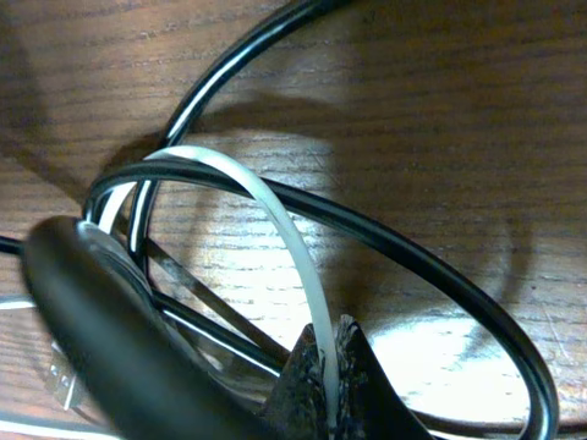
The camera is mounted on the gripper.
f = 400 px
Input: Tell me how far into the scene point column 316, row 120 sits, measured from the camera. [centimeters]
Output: 8.4 centimeters.
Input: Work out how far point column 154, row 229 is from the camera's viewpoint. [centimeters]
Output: 10.9 centimeters.
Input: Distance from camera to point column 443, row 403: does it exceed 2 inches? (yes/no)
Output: Yes.
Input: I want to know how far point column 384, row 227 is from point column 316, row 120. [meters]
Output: 0.027 meters.
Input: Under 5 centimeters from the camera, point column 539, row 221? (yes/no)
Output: No.
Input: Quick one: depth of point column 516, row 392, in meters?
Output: 0.092 meters.
